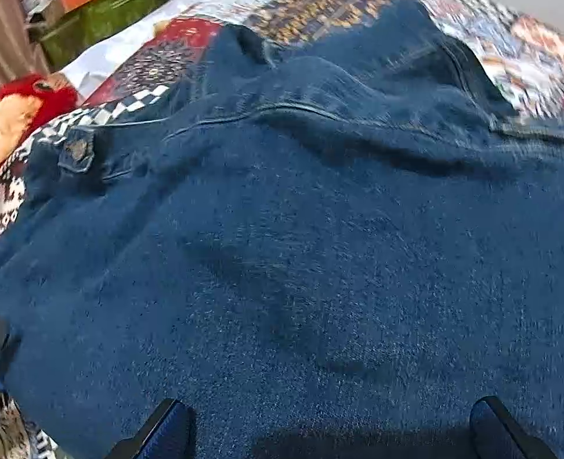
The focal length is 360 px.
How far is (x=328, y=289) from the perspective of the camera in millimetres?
125

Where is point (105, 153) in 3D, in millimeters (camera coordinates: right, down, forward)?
(-135, -62, 245)

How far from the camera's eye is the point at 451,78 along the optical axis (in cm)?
17.4

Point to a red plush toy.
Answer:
[1, 128]

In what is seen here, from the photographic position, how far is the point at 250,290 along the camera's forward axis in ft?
0.442

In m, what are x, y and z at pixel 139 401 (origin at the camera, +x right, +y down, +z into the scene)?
(-0.059, 0.065, 0.123)

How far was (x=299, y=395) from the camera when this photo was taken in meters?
0.107

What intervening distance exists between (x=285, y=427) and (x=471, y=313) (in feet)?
0.240

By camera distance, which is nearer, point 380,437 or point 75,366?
point 380,437

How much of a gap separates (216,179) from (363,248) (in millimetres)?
80

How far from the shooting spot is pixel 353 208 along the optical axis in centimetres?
13.8

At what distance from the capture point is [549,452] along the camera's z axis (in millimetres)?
55

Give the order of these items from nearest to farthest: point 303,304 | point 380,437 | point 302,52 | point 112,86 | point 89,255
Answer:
1. point 380,437
2. point 303,304
3. point 89,255
4. point 302,52
5. point 112,86

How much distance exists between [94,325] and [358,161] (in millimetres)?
141

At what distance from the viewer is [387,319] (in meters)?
0.113

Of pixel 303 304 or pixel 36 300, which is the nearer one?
pixel 303 304

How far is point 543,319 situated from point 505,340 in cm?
1.8

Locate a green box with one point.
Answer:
(94, 17)

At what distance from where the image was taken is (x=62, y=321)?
0.161 metres
